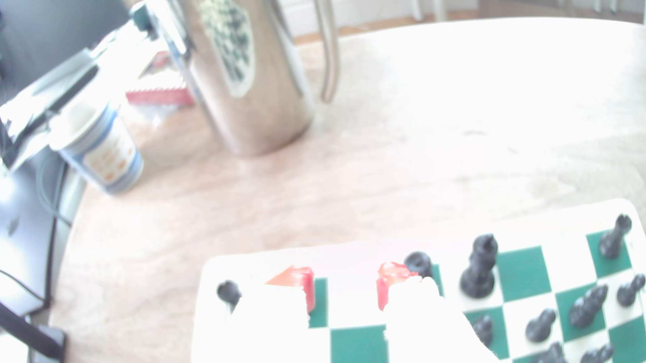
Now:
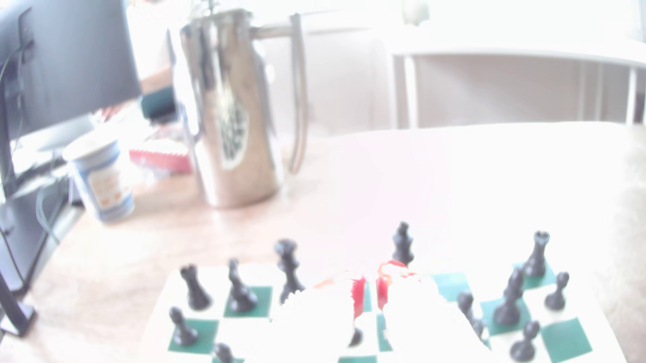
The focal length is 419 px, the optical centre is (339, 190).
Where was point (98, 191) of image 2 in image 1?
[99, 169]
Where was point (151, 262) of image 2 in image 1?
[176, 250]
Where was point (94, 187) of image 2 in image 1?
[93, 166]
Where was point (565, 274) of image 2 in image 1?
[641, 277]
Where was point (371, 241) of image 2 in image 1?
[434, 202]
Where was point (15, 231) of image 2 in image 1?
[20, 224]
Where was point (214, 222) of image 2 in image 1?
[241, 179]
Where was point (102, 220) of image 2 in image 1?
[110, 193]
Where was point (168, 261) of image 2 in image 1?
[196, 246]
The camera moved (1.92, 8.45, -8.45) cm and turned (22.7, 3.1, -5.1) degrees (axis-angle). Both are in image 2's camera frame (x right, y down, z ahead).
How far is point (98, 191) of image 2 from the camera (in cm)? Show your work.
Match in image 1: (99, 169)
Lens distortion: too large to triangulate
Depth ≈ 39.3 cm
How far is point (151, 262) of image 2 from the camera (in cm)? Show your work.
Match in image 1: (176, 250)
Lens distortion: too large to triangulate
Depth ≈ 35.1 cm
